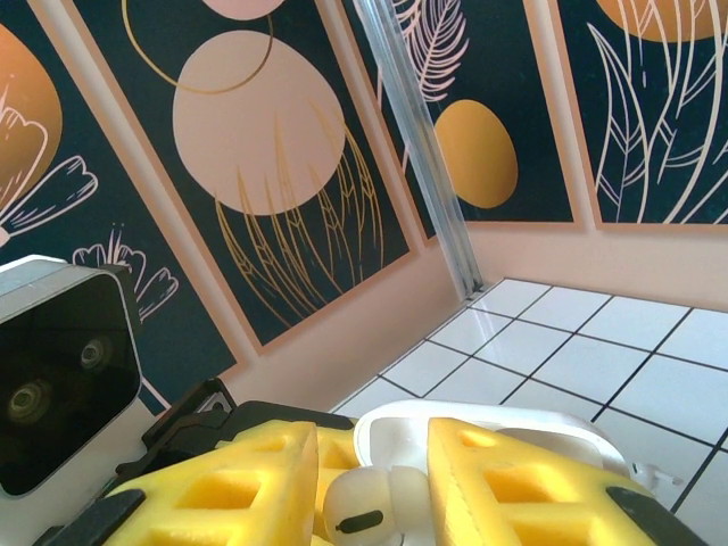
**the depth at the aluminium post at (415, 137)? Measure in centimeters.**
Roughly 76.1 cm.

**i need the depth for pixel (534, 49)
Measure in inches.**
21.9 in or so.

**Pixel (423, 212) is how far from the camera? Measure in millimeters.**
It's roughly 811 mm from the lens.

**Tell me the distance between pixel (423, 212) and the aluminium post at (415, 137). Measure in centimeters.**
It's about 13.2 cm.

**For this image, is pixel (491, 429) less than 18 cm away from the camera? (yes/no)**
Yes.

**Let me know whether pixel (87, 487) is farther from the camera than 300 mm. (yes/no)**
No.

